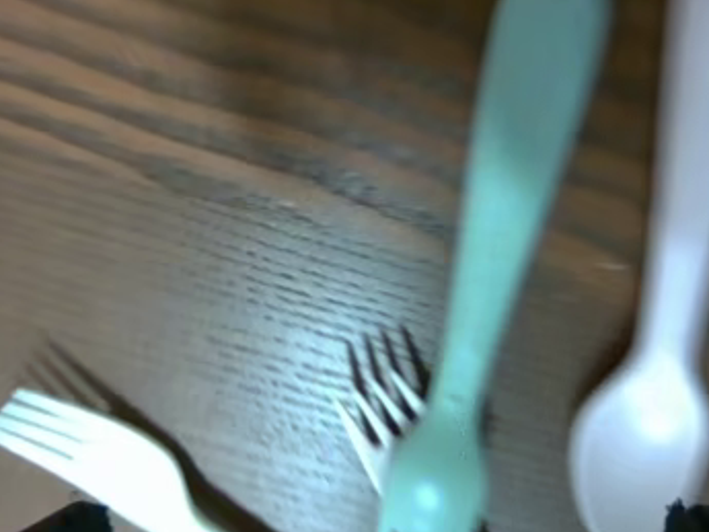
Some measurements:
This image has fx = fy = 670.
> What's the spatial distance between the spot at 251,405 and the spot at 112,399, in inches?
1.5
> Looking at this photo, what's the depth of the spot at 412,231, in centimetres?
16.2
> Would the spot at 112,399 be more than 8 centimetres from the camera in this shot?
Yes
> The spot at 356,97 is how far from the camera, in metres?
0.154
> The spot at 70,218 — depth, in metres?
0.169
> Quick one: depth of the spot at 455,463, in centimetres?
16.4
